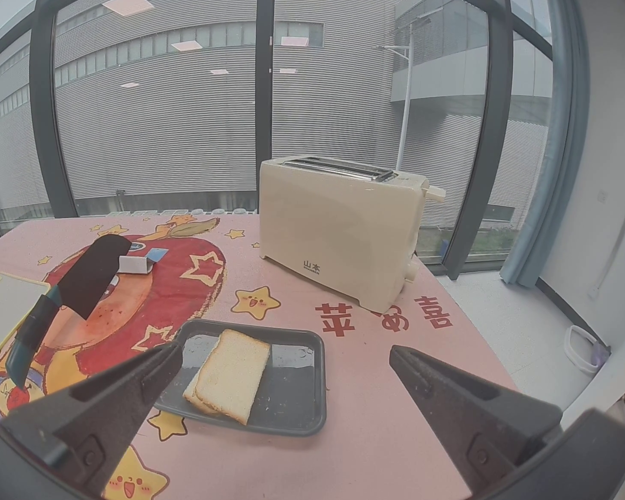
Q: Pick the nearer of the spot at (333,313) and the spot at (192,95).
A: the spot at (333,313)
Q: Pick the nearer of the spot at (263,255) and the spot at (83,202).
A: the spot at (263,255)
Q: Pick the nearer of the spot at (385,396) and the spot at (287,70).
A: the spot at (385,396)
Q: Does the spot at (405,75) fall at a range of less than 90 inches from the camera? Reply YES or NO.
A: YES
